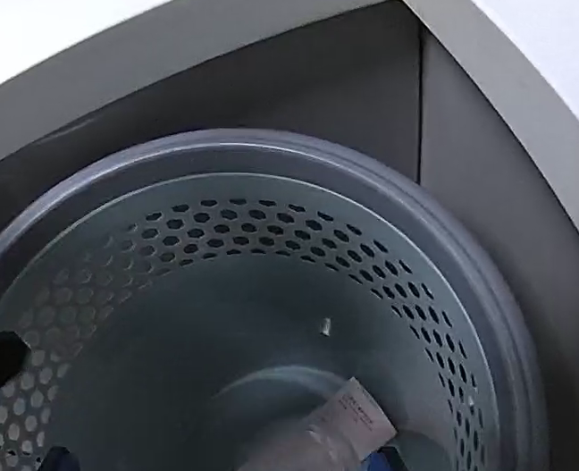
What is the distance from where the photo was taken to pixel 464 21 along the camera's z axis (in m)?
0.179

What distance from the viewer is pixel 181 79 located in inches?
9.15

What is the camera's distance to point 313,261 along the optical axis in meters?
0.294

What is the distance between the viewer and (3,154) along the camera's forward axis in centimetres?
21.5

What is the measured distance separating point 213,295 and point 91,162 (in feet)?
0.406

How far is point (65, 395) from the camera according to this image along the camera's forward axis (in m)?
0.293

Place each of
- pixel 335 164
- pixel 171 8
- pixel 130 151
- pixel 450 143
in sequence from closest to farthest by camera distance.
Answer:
pixel 171 8 → pixel 335 164 → pixel 130 151 → pixel 450 143

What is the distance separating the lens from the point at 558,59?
147 mm

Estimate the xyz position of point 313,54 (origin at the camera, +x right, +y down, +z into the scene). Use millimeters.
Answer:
(13, -86, 251)

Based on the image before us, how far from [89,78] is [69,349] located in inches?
6.34

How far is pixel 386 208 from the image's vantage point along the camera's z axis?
8.55 inches

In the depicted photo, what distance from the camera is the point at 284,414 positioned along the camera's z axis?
1.286ft

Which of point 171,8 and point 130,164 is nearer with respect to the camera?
point 171,8

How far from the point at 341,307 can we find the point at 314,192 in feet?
0.341

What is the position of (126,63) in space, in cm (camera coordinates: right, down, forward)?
(-6.3, -7.1, 20.6)

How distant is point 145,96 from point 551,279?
18.9 centimetres

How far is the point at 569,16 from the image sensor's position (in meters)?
0.156

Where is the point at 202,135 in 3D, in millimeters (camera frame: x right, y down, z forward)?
(-37, -45, 238)

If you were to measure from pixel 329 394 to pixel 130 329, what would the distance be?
15.8 cm

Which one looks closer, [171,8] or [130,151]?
[171,8]

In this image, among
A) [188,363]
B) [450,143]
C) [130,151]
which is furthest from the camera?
[188,363]

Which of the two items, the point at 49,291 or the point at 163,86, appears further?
the point at 49,291

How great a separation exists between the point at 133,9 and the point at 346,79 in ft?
0.392
